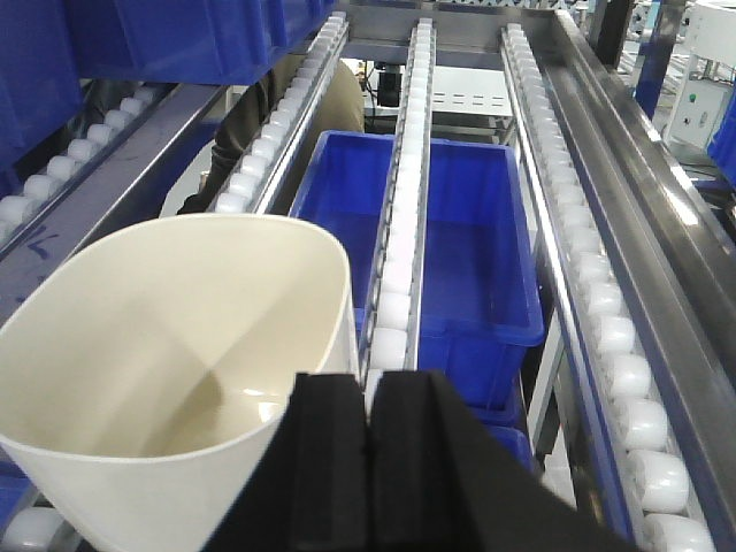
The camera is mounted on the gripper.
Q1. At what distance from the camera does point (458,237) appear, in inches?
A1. 40.8

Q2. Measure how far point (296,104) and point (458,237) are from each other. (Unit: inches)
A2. 17.9

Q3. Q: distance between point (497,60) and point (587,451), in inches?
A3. 29.2

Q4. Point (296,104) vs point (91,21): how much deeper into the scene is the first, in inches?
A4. 3.7

